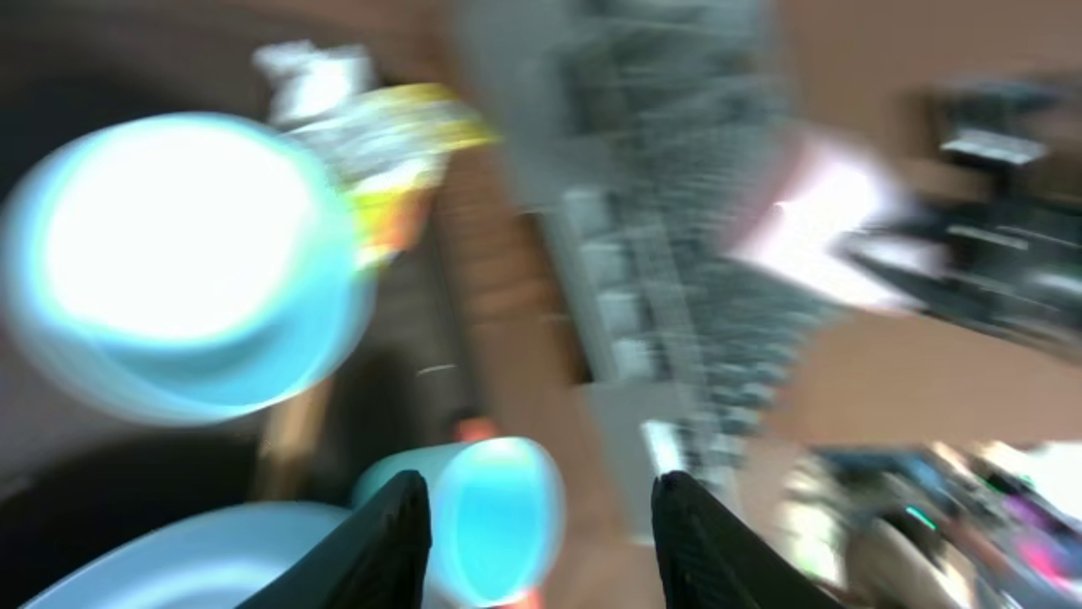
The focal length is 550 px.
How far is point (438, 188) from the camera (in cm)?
37.7
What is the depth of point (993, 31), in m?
0.66
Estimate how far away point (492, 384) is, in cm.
38.9
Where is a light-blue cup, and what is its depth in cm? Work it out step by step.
Location: (166, 379)
Endpoints: (132, 122), (227, 418)
Size in pixels = sqrt((227 - 132)**2 + (418 - 122)**2) = 311 px
Actual size ~ 11.8 cm
Depth = focal length * actual size / size in pixels = 550 * 11.8 / 311 = 20.9 cm
